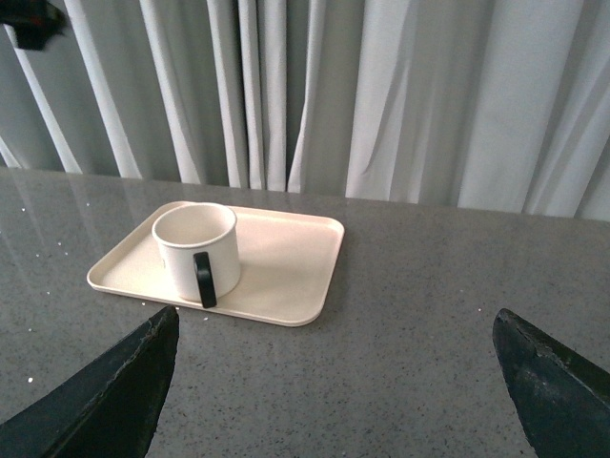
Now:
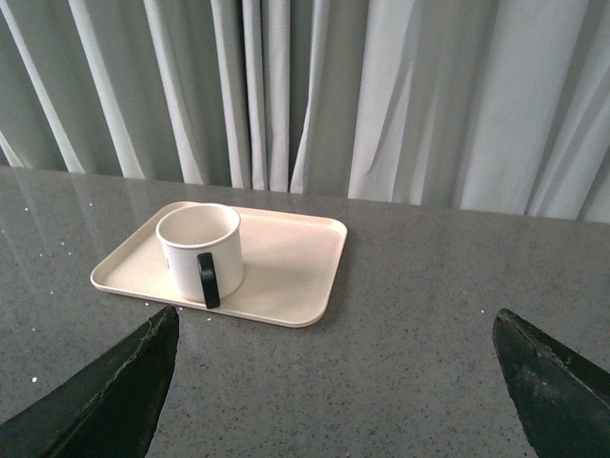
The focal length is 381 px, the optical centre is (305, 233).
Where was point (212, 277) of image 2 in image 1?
[208, 276]
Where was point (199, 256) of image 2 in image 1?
[195, 255]
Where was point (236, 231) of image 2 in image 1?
[233, 230]
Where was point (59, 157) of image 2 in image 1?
[56, 158]
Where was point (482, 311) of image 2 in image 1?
[479, 309]
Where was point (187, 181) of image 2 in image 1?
[184, 181]
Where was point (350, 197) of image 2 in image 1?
[347, 195]
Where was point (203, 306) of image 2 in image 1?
[199, 306]
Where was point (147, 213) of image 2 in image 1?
[144, 213]
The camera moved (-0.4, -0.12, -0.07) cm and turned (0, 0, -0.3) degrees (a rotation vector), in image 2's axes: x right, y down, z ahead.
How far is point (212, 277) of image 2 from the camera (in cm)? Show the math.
In image 1: (208, 276)
Lens distortion: small
With the camera's turn undone = (208, 276) rotated by (0, 0, 0.3) degrees = (208, 275)
Parallax in x = 208 − 212 = -4 px, too small to triangulate
Depth ≈ 39.9 cm
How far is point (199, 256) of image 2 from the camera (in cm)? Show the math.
In image 1: (195, 255)
Lens distortion: small
With the camera's turn undone = (195, 255) rotated by (0, 0, 0.3) degrees = (195, 254)
Parallax in x = 195 − 199 = -4 px, too small to triangulate
Depth ≈ 40.4 cm
